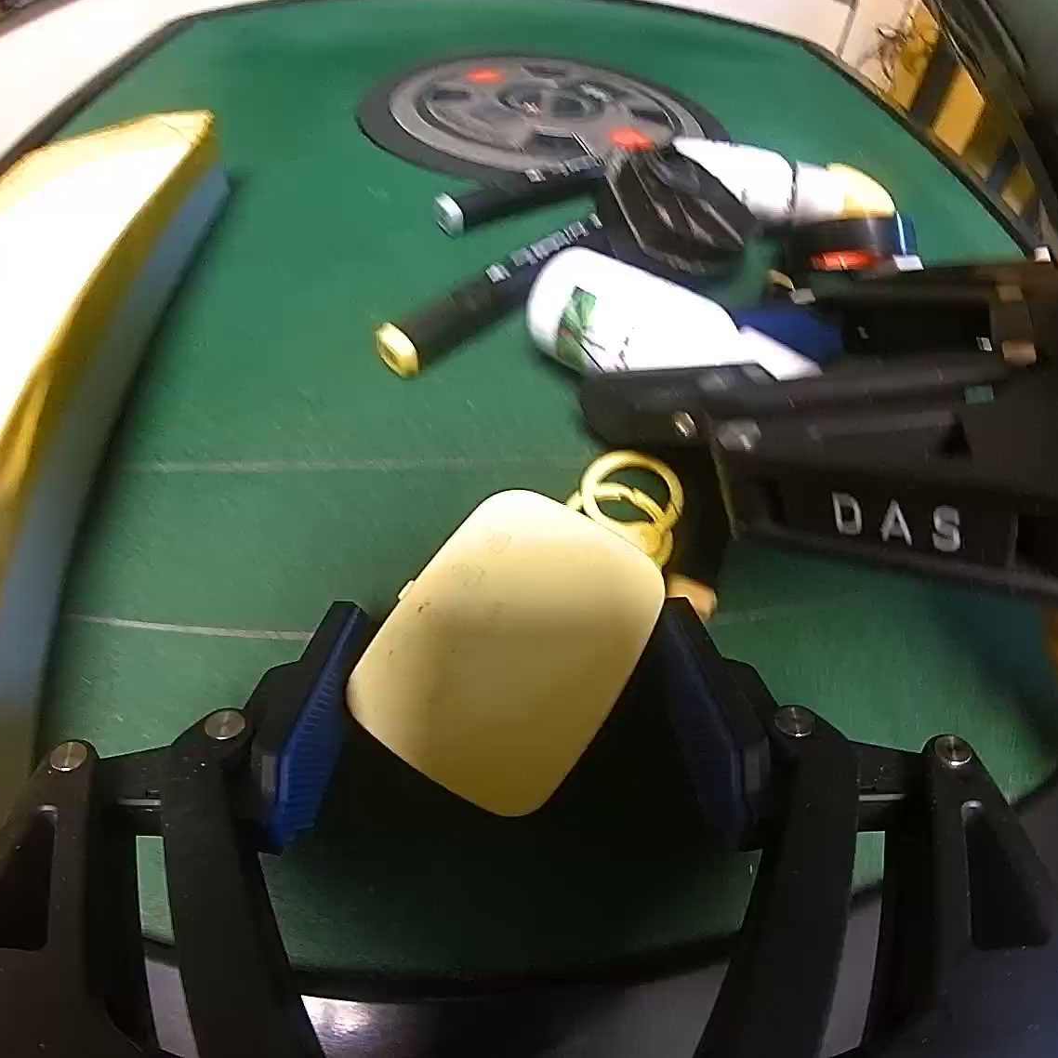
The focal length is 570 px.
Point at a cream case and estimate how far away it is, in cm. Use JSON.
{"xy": [508, 648], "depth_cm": 10.0}
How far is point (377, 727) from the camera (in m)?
0.092
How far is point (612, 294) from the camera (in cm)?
14.7
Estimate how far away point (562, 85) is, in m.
0.303
